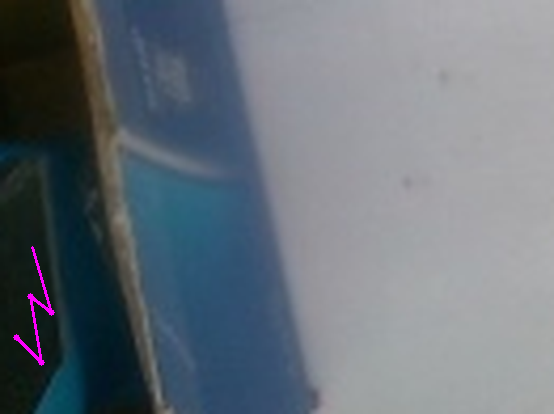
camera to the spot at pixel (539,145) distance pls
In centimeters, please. around 32.7 cm
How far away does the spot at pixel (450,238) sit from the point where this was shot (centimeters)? around 33.5 cm
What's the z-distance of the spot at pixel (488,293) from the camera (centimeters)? around 33.4 cm
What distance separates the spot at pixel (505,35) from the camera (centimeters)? around 32.8 cm
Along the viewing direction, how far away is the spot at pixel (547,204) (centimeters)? around 32.8 cm
